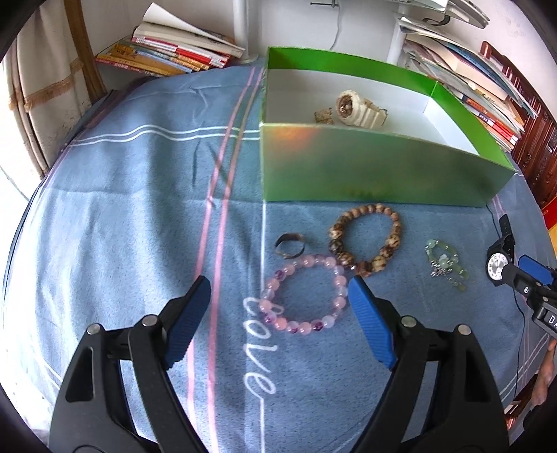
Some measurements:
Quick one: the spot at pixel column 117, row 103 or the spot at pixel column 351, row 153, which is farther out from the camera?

spot at pixel column 117, row 103

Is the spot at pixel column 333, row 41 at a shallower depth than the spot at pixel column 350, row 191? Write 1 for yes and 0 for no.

0

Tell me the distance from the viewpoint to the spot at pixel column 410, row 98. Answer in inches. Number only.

10.0

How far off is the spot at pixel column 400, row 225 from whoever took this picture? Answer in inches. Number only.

6.3

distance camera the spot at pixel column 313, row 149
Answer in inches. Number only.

4.8

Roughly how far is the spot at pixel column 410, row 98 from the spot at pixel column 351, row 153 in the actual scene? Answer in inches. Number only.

10.4

